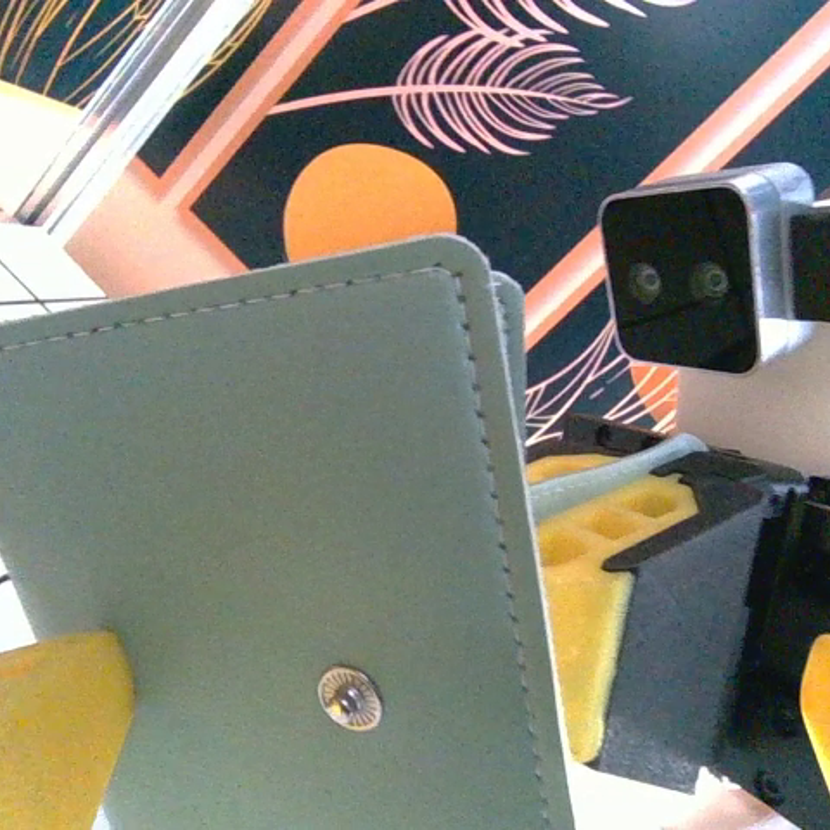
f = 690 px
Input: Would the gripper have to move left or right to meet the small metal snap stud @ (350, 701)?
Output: Left
